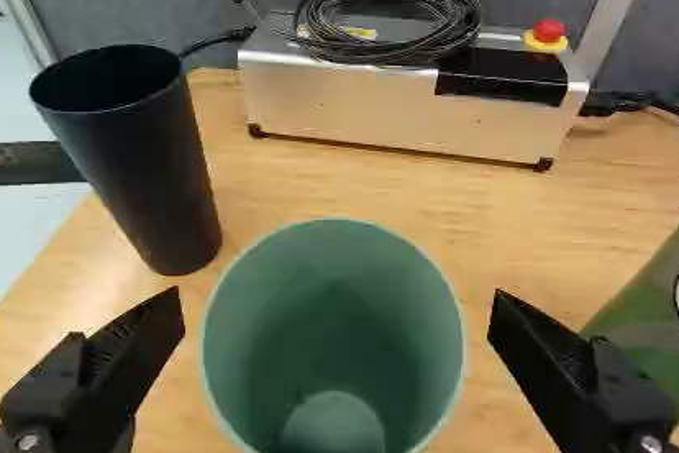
- the black cup @ <143, 161> width: 0.078 metres.
- the black cup @ <143, 161> end-to-end length: 0.176 metres.
- the metal box depth: 0.404 metres.
- depth at the black cup @ <143, 161>: 0.241 metres.
- the metal box ↔ the green cup @ <332, 350> distance: 0.273 metres.
